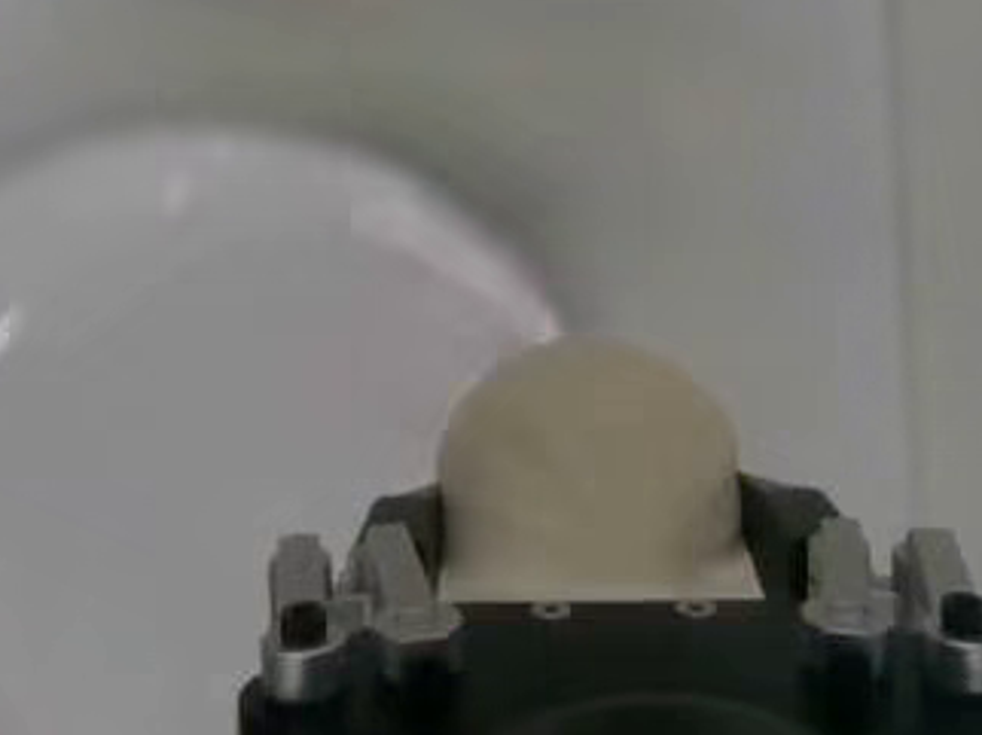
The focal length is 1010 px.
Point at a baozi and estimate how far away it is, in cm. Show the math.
Pixel: (587, 465)
Endpoints: (437, 473), (739, 465)
Span in pixels = √((739 − 437)² + (473 − 465)²) = 302 px
Real span ≈ 6.7 cm
Distance from the camera = focal length × real span ÷ span in pixels = 1010 × 6.7 ÷ 302 = 22.4 cm
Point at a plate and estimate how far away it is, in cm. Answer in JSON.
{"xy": [89, 462], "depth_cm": 37.6}
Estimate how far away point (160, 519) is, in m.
0.385
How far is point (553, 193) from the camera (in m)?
0.461
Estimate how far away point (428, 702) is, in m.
0.144
